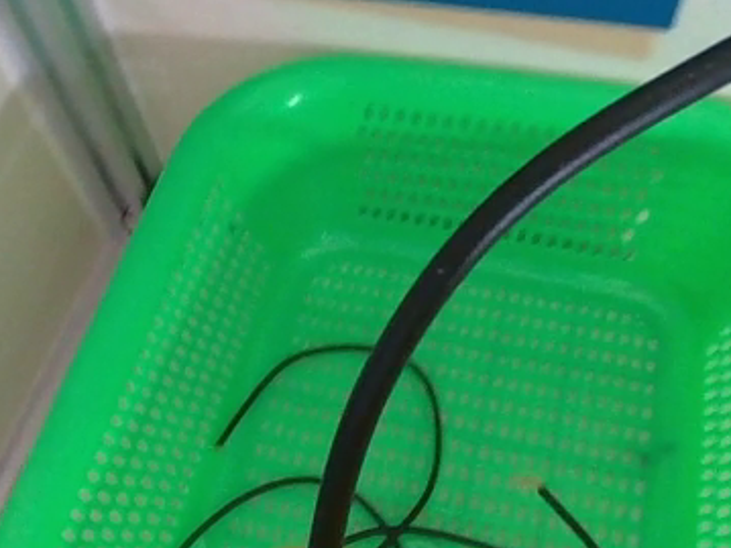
1. What is the distance between the camera and the green basket at (165, 343) (cm)?
approx. 31.5 cm
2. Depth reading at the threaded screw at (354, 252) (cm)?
threaded screw not visible
3. Find the depth of the metal post. Report lengths in cm.
approx. 36.6 cm
